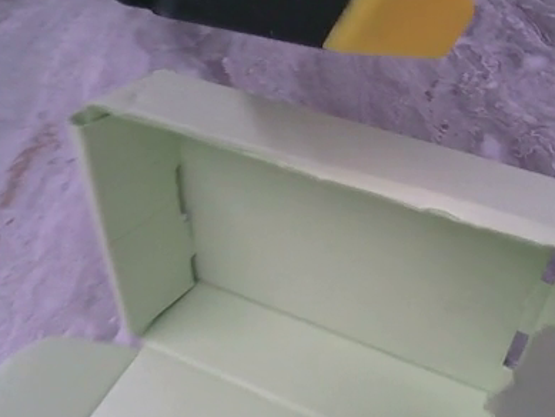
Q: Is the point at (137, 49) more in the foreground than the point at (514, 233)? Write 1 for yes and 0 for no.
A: 0
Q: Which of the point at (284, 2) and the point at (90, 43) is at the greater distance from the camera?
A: point at (90, 43)
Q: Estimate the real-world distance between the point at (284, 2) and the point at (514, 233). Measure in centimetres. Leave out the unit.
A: 7
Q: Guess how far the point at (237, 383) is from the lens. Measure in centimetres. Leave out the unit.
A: 22
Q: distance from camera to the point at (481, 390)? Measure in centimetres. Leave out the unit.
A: 21
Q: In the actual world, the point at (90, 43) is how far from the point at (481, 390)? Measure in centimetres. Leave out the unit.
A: 35
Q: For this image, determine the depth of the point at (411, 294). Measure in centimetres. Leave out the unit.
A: 20
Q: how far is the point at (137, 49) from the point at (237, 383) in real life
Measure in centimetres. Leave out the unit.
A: 28
